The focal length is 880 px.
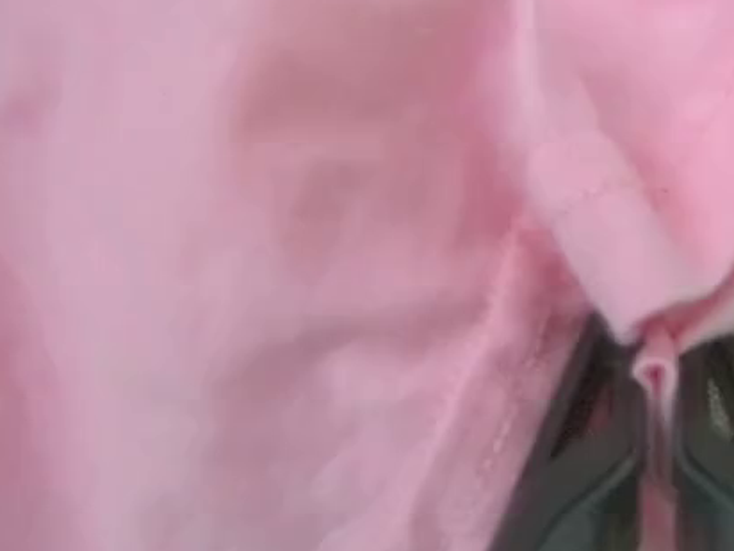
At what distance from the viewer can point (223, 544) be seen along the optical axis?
0.125m

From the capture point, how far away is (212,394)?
125mm

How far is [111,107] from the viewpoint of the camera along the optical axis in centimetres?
14.2

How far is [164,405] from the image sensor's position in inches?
5.03

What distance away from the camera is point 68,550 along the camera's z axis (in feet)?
0.463

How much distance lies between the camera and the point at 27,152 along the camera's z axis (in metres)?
0.151

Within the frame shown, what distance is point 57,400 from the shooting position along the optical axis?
144 mm

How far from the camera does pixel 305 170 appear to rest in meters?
0.126

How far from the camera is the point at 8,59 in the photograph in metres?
0.154
